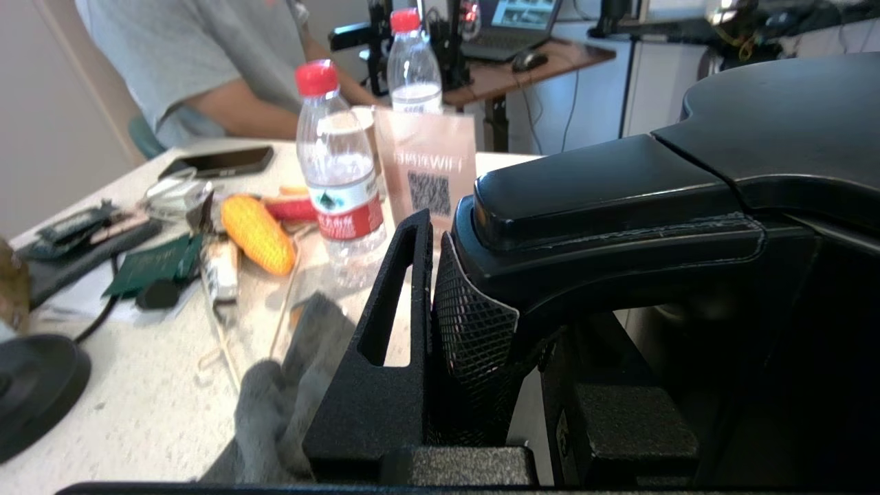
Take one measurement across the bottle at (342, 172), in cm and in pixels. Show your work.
Actual size ~ 6.0 cm
Endpoints: (306, 183), (373, 163)
Size in pixels = sqrt((373 - 306)**2 + (183 - 163)**2) = 70 px
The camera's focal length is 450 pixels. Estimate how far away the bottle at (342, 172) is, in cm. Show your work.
Depth = focal length * actual size / size in pixels = 450 * 6.0 / 70 = 38.6 cm
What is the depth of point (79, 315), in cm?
45.3
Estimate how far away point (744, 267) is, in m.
0.070
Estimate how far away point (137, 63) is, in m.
0.727
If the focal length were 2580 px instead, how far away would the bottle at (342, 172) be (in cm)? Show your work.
Depth = focal length * actual size / size in pixels = 2580 * 6.0 / 70 = 221.1 cm
